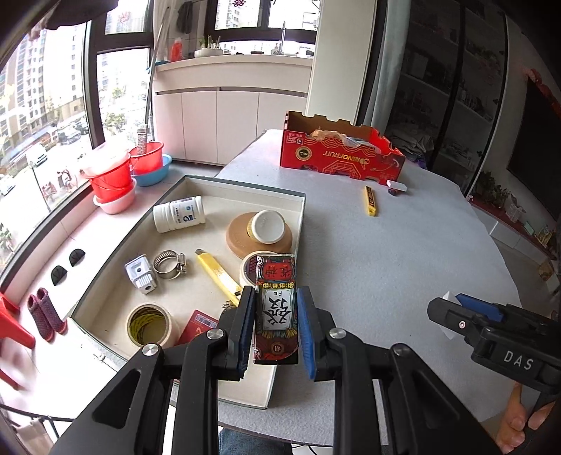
which nearer point (302, 61) vs the hose clamp at (168, 265)	the hose clamp at (168, 265)
which farther the brown disc at (238, 234) vs the red box at (200, 326)	the brown disc
dist the white bottle at (179, 214) to the red box at (200, 326)	15.0 cm
farther from lens, the grey tray at (245, 187) or the yellow knife at (217, 273)	the grey tray
more distant: the red fruit carton at (338, 154) or the white bottle at (179, 214)	the red fruit carton
